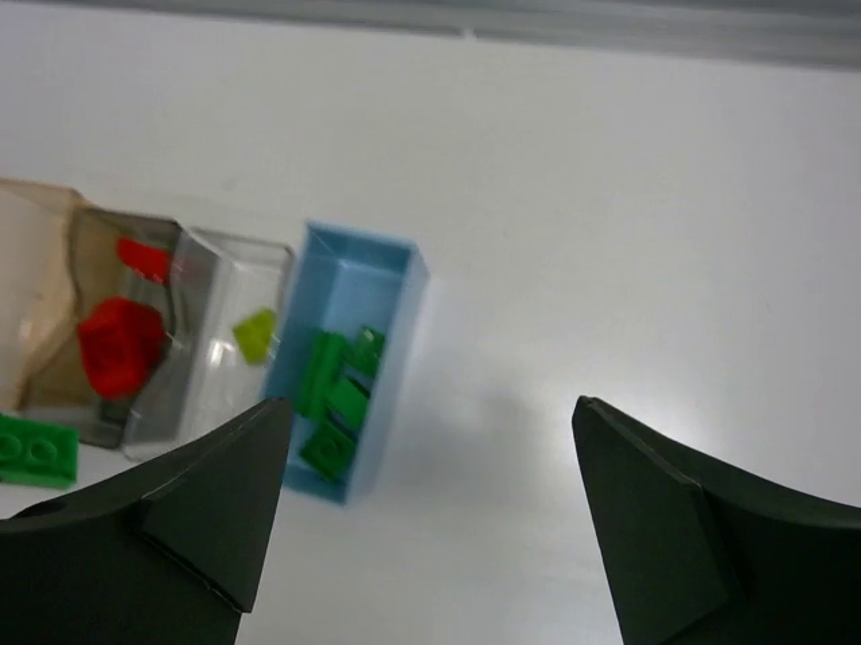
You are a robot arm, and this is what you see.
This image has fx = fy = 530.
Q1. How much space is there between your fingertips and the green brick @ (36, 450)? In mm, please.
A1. 233 mm

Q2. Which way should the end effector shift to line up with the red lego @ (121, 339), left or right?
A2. left

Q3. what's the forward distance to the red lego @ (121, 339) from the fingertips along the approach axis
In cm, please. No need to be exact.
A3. 15 cm

